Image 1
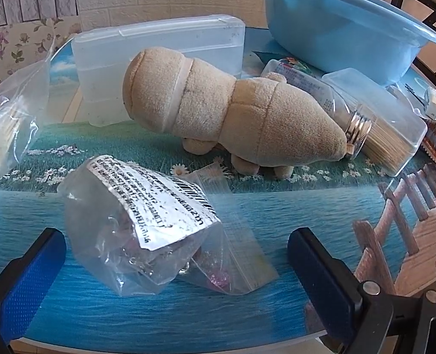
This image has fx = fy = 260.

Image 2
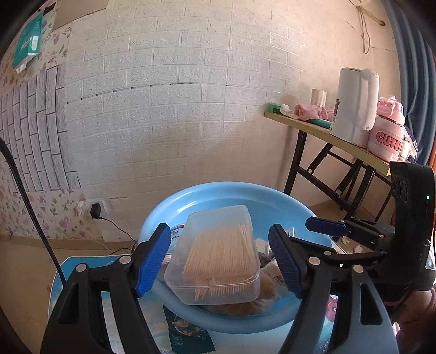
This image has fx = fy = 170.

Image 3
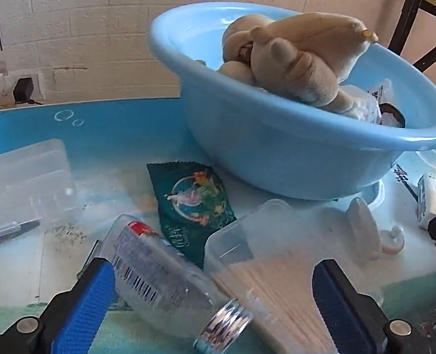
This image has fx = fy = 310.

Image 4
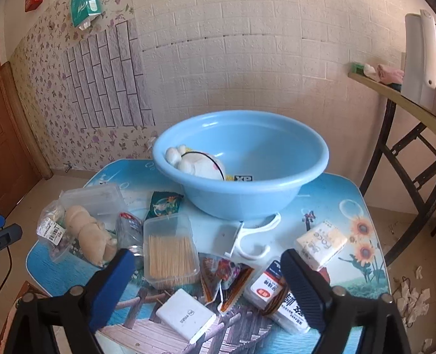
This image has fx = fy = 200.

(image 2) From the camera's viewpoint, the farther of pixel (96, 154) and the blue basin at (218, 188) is pixel (96, 154).
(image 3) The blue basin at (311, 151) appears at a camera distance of 6.7 inches.
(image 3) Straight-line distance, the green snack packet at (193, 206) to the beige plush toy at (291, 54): 4.4 inches.
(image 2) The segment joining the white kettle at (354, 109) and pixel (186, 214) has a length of 18.5 inches.
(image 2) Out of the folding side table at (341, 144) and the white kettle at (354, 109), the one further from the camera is the folding side table.
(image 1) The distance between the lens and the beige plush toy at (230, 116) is 4.8 inches.
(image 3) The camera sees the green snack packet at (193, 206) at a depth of 7.8 inches.
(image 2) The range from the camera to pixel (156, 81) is 20.0 inches.
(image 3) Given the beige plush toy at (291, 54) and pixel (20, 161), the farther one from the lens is pixel (20, 161).
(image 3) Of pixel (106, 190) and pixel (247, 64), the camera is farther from pixel (106, 190).
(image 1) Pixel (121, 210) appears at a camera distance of 3.1 inches.
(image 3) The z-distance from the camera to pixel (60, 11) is 23.4 inches.
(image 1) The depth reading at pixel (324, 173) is 6.1 inches.
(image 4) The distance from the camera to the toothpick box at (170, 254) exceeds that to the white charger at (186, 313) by 2.0 inches.
